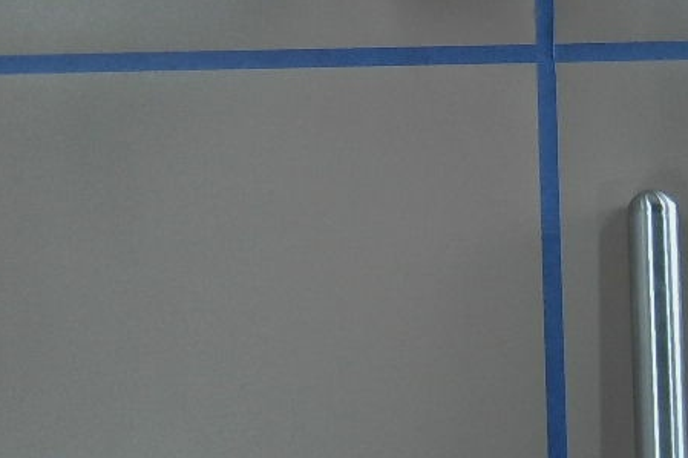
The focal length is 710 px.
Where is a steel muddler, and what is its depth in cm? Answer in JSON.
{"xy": [658, 385], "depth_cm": 35.1}
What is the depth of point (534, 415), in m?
0.364
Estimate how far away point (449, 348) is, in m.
0.365
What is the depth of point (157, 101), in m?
0.370
